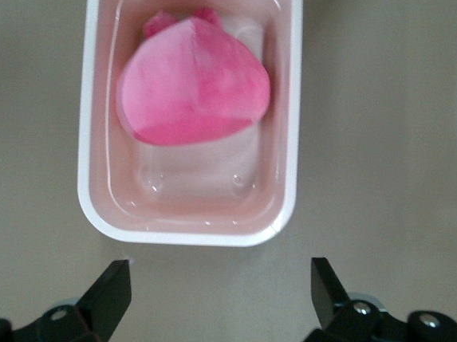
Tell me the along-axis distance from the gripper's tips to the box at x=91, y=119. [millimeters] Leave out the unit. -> 187
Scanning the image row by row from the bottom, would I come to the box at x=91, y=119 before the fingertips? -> no
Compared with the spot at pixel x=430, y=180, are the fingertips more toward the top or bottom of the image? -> bottom
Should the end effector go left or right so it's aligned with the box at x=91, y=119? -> left
